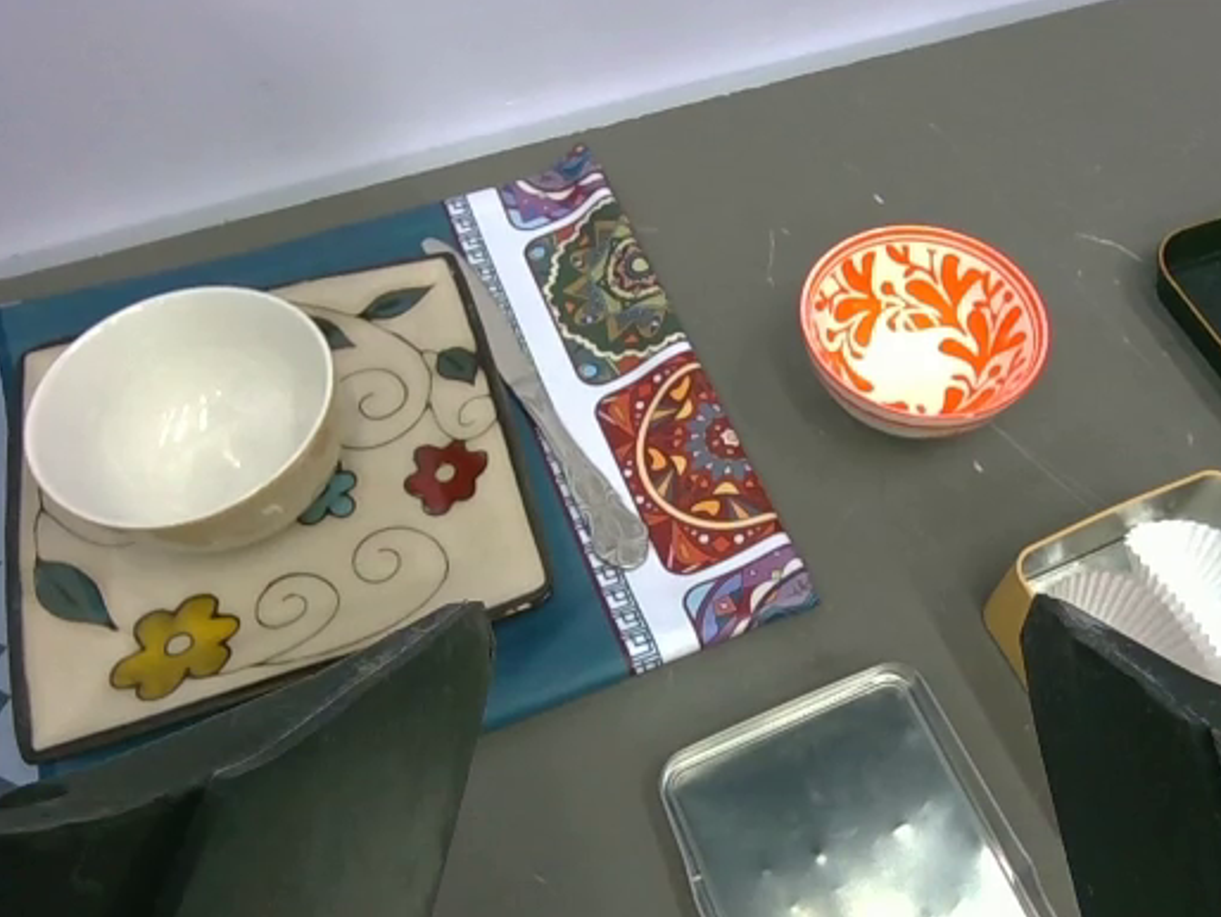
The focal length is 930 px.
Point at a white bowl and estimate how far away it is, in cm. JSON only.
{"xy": [181, 421], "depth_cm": 40.9}
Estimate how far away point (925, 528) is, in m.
0.44
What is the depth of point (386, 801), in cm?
10.9
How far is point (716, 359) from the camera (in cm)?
48.0
